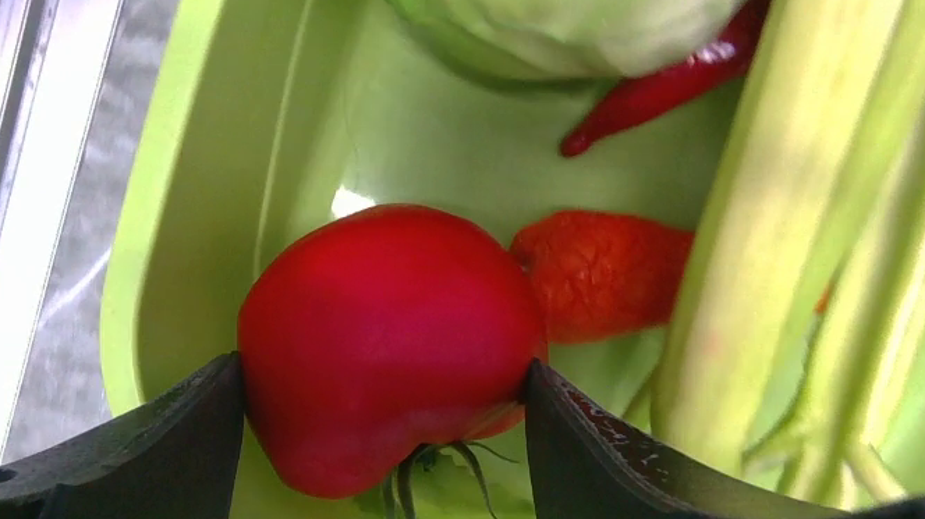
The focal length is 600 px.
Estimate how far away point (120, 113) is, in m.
0.196
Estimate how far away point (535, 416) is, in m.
0.128
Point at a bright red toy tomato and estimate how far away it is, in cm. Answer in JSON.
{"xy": [393, 337], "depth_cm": 12.6}
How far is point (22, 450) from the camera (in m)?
0.217
